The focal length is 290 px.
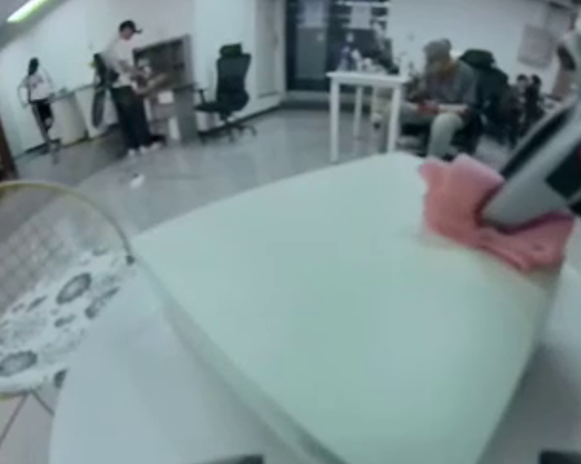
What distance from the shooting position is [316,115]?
4593mm

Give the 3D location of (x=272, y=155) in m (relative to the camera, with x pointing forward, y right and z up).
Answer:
(2.966, -0.187, 0.731)

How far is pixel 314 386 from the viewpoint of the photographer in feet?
0.301

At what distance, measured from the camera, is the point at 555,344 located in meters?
0.143

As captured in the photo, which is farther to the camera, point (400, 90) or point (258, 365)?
point (400, 90)

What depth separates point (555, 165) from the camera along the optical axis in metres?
0.109

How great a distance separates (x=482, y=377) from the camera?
0.263ft

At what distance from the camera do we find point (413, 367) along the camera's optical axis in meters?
0.091

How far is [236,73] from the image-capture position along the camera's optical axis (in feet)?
11.732

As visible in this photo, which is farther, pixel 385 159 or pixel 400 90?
pixel 400 90

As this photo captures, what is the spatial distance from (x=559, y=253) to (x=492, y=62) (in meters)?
2.911

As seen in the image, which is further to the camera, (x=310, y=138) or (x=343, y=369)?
(x=310, y=138)

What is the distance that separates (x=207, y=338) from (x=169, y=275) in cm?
5.3

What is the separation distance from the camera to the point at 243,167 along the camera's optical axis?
2.732 m

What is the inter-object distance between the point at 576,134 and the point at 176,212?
7.143ft

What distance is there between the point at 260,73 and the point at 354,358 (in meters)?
5.220

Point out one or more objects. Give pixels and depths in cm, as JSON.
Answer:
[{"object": "cloth", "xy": [457, 201], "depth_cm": 16.1}]

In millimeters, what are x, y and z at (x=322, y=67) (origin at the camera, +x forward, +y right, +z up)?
(5014, 378, 2837)
